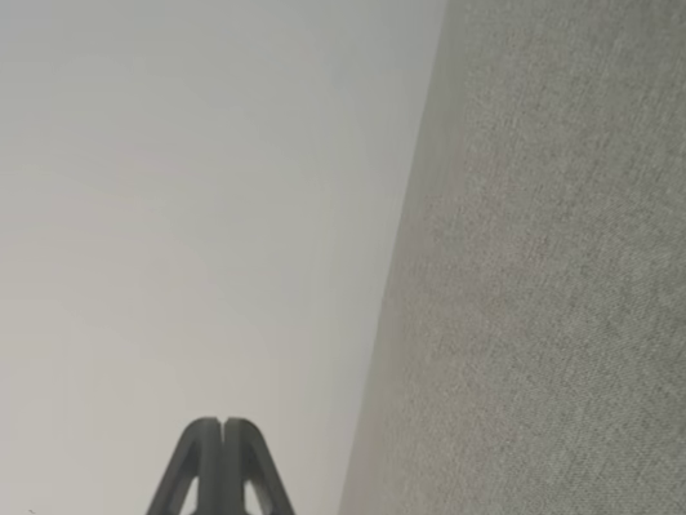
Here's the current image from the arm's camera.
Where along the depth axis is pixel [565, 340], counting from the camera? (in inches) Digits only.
8.9

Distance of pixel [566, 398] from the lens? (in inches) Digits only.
8.7

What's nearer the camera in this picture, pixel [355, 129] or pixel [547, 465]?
pixel [547, 465]

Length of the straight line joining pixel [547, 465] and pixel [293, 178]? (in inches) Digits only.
15.1

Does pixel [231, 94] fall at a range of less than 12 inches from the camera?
no

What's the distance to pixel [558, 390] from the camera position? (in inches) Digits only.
8.9

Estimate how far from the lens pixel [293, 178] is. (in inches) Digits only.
22.3

